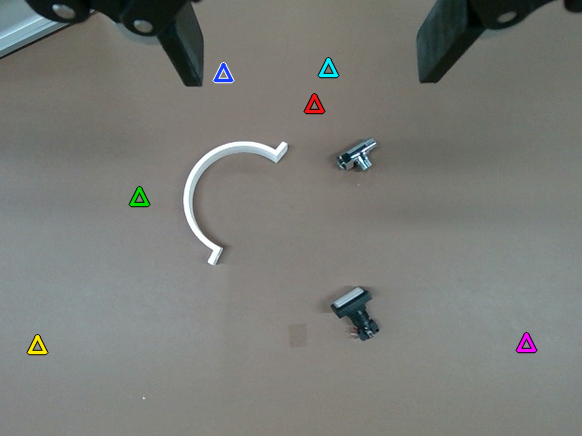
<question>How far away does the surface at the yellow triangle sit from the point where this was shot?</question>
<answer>Roughly 18.8 inches.</answer>
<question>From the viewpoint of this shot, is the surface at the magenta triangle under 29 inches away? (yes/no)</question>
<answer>Yes.</answer>
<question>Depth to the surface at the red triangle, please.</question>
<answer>It's roughly 21.1 inches from the lens.</answer>
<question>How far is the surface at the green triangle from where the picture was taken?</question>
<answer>It's 20.0 inches away.</answer>
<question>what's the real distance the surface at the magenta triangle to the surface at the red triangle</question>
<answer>Just about 17.6 inches.</answer>
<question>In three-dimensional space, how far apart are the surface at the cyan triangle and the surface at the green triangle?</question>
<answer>~13.2 inches</answer>
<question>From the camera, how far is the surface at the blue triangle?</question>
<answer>About 21.2 inches from the camera.</answer>
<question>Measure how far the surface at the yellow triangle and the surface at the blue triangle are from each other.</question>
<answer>Roughly 18.0 inches.</answer>
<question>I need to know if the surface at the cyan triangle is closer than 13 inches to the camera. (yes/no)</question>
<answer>No.</answer>
